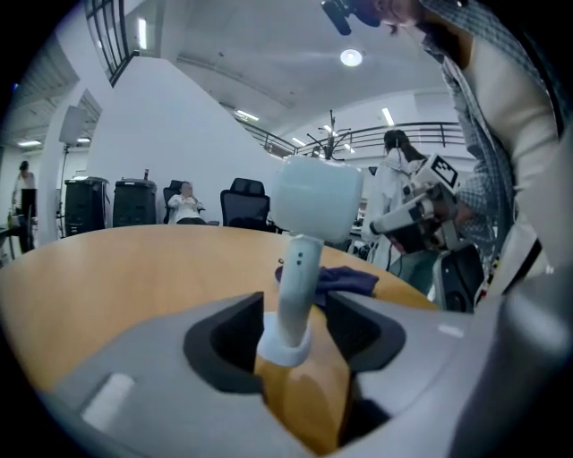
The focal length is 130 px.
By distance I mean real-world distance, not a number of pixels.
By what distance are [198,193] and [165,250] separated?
2417 mm

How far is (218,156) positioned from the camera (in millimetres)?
2260

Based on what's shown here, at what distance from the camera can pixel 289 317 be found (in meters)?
0.111

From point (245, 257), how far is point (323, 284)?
22.2 cm

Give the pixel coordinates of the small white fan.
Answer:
[315, 202]

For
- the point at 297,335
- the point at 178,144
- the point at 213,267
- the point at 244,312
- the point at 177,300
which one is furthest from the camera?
the point at 178,144

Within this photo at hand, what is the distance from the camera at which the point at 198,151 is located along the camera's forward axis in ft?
6.491

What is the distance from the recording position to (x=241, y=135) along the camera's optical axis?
2.458 metres

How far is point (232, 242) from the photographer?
0.450 m

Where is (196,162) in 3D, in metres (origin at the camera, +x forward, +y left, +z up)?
(2.011, 1.693, 1.189)

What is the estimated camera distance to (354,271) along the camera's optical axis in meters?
0.229

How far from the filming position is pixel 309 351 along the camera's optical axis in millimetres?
110

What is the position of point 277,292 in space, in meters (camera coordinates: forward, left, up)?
(0.214, 0.020, -0.109)

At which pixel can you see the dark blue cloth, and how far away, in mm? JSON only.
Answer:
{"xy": [345, 278], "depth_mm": 214}

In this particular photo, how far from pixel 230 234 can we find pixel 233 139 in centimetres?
275.3

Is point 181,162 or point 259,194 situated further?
point 181,162

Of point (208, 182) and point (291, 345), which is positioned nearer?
point (291, 345)

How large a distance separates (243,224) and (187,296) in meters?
1.224

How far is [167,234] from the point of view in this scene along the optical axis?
38.5 centimetres
